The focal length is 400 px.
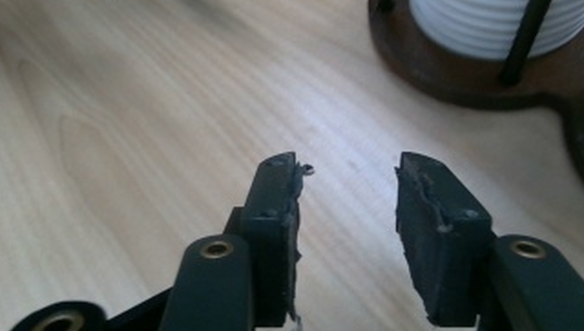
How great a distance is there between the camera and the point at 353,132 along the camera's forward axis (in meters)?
0.169

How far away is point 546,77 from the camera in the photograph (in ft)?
0.485

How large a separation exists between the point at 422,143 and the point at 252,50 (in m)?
0.098

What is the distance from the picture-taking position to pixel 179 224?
16.8 centimetres

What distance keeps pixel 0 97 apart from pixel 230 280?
0.230 metres

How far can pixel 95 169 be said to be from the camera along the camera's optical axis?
0.191 metres

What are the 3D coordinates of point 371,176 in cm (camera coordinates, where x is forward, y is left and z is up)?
(15.8, -3.2, -0.4)

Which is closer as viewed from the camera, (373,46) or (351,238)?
(351,238)

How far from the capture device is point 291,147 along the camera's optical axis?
0.173 m

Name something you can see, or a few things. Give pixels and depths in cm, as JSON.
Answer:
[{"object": "holder", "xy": [479, 83], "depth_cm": 15.2}]

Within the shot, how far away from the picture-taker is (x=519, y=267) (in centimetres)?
6.1

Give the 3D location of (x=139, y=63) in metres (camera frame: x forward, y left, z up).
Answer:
(0.216, 0.081, 0.054)

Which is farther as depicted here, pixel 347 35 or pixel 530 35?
pixel 347 35

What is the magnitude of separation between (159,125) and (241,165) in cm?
5.0

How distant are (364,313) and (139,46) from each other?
0.592ft

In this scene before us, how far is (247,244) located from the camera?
0.242ft

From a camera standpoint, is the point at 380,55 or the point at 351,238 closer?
the point at 351,238

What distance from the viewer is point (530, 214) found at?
138mm
